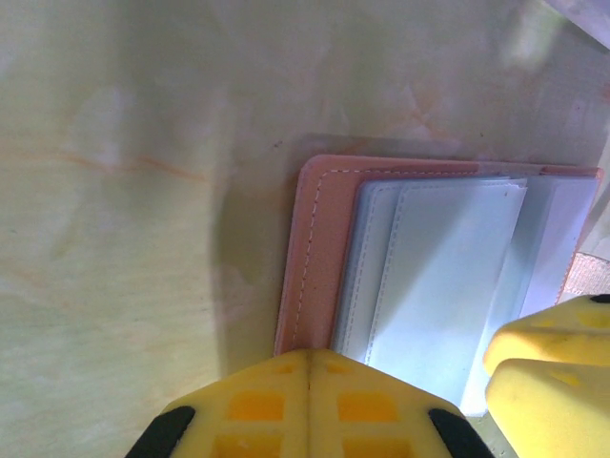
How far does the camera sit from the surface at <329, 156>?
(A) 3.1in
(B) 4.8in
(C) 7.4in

A

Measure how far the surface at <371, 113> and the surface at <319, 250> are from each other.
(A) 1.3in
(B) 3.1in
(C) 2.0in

A

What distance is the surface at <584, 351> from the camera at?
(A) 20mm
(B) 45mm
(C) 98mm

C

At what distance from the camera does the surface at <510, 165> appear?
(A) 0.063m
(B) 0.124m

B

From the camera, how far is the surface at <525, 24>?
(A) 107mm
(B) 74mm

A

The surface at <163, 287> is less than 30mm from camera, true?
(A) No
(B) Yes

A

